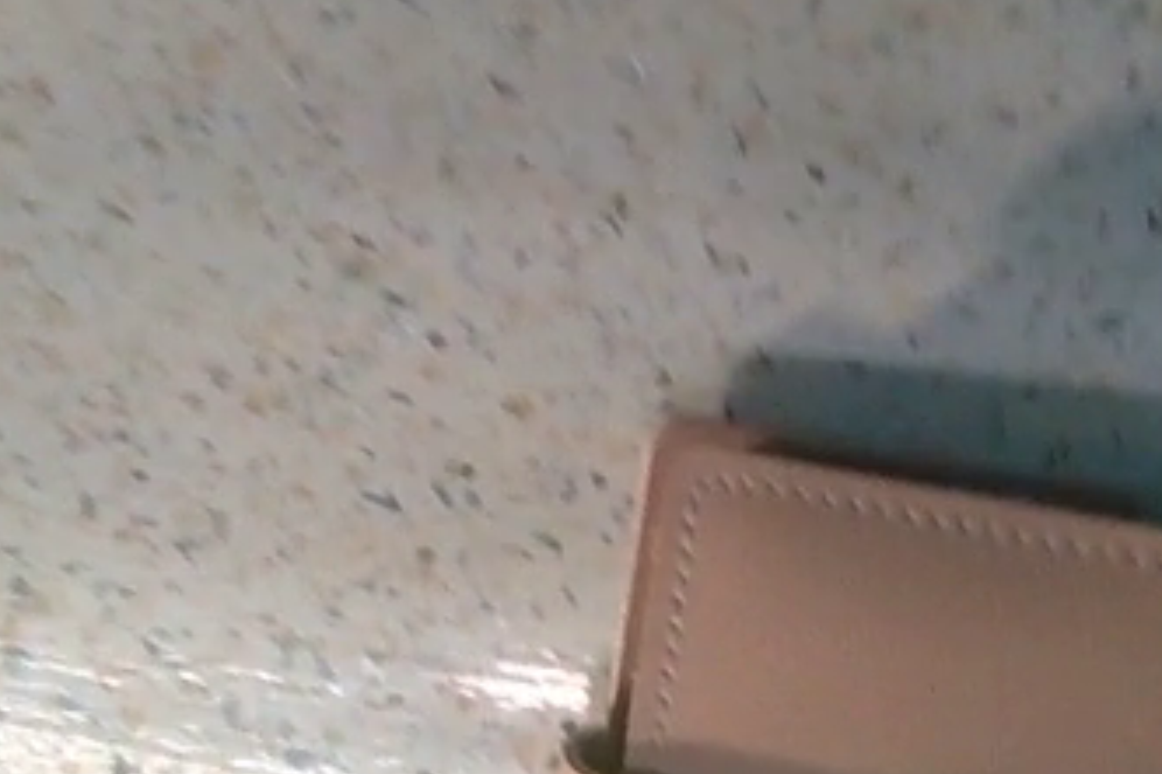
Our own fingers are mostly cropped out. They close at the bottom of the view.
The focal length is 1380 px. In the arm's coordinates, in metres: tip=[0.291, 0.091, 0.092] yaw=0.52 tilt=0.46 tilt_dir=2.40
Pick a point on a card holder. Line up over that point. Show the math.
Card holder: pixel (1002, 726)
Spot straight below the gripper: (704, 522)
Gap right in the image ≈ 0.033 m
Gap up in the image ≈ -0.021 m
Image right, in the arm's axes = (cos(yaw), sin(yaw)) = (cos(0.52), sin(0.52)) = (0.868, 0.497)
Image up, in the arm's axes = (-sin(yaw), cos(yaw)) = (-0.497, 0.868)
Move = gap right · image right + gap up · image up = 0.033 · (0.868, 0.497) + (-0.021) · (-0.497, 0.868) = (0.039, -0.002) m
New position = tip + move = (0.291, 0.091) + (0.039, -0.002) = (0.330, 0.089) m
Length of the move = √(0.039² + (-0.002)²) = 0.039 m
Already lined up (within 0.02 m)? 0.039 ≥ 0.02, so no
